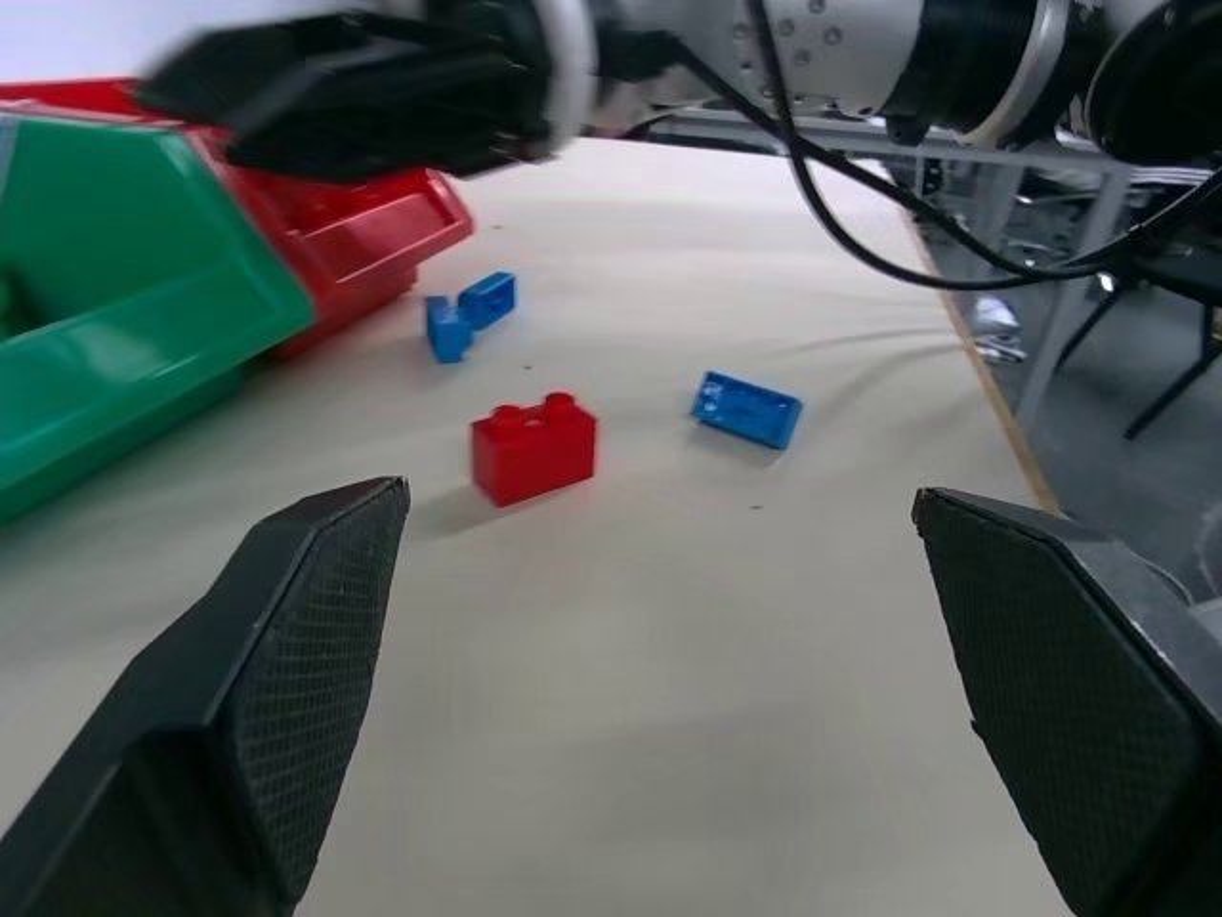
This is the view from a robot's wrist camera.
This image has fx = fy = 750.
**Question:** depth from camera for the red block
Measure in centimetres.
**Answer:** 20.5

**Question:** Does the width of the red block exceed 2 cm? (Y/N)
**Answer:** Y

